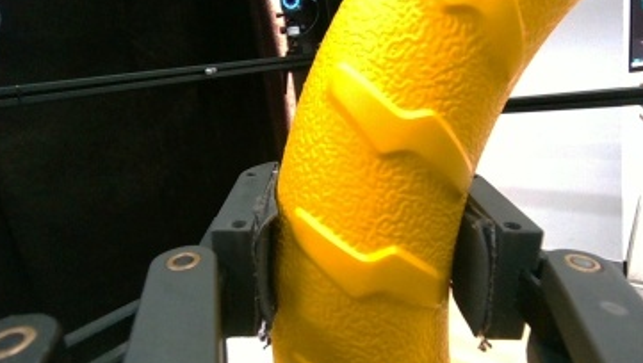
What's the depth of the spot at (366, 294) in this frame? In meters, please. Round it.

about 0.07 m

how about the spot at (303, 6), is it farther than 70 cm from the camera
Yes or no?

yes

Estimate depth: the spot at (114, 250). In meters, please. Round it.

about 1.01 m

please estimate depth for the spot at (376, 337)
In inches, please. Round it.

about 3 in

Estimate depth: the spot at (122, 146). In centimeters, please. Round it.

about 99 cm

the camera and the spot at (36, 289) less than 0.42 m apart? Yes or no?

no

